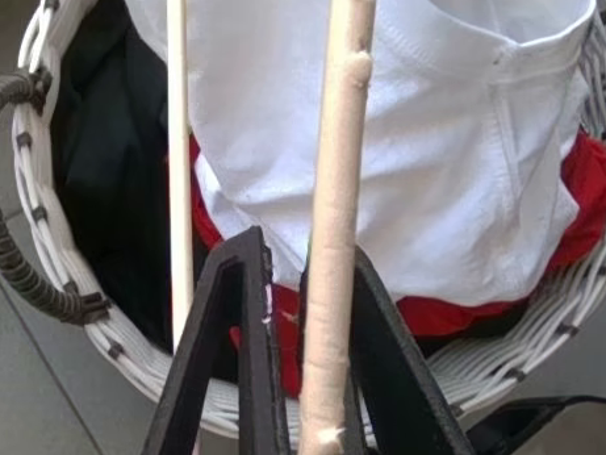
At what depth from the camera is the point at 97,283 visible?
1.631ft

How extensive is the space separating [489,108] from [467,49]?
0.108 ft

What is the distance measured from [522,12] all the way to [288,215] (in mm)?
134

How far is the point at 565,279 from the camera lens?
53.3cm

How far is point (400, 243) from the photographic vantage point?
1.349 ft

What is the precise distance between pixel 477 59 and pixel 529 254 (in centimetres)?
10.7

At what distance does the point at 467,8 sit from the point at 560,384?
60.8 centimetres

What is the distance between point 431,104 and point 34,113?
0.199 m

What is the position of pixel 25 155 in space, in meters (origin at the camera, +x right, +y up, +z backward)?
(-0.139, 0.036, -0.420)

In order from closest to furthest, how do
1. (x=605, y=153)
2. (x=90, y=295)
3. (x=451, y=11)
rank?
(x=451, y=11) < (x=90, y=295) < (x=605, y=153)

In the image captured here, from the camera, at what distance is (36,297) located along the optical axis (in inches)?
14.84

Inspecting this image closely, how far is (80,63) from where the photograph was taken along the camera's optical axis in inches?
19.02

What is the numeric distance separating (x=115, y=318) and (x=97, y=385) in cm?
30.5

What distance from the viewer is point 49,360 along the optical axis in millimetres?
717

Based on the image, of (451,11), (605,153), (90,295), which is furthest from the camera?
(605,153)

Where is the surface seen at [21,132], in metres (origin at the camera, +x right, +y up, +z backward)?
(-0.141, 0.048, -0.420)

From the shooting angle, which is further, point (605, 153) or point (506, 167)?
point (605, 153)

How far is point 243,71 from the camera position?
387 millimetres

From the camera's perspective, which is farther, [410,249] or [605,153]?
[605,153]

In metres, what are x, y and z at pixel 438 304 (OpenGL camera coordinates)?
(0.072, -0.042, -0.481)

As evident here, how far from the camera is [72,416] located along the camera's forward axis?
2.349 feet

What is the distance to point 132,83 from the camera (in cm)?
47.8

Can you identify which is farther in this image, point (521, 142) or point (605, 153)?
point (605, 153)
